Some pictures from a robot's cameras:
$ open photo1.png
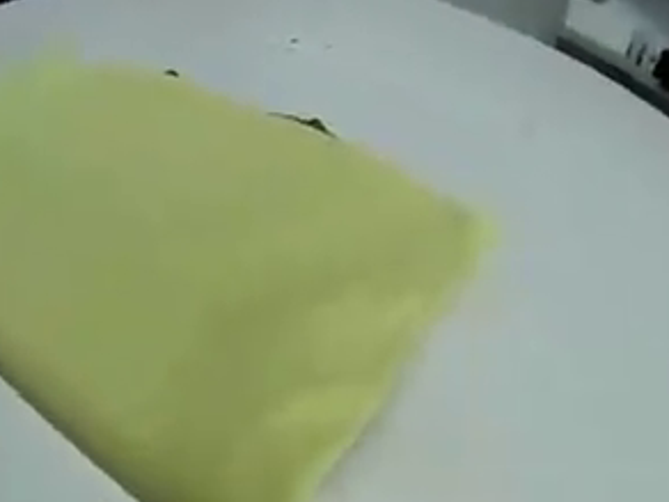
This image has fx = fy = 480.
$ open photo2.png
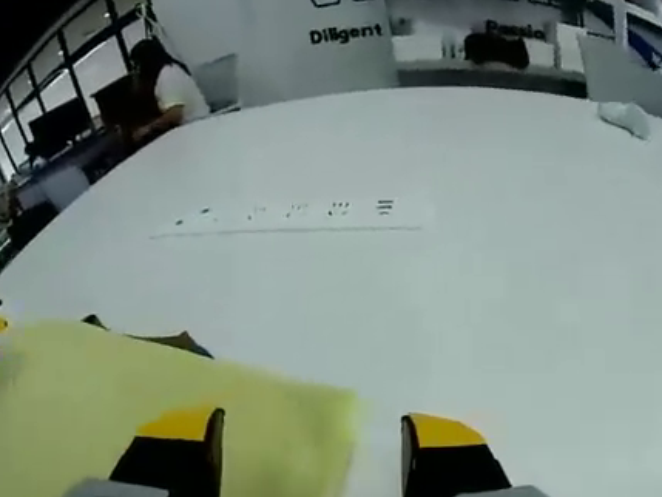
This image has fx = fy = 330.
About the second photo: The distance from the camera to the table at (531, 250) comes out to 21.8 centimetres.
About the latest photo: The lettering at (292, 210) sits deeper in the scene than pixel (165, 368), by 14.2 centimetres.
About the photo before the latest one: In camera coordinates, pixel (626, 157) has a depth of 45.3 centimetres.
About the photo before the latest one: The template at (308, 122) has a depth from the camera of 30.0 centimetres.
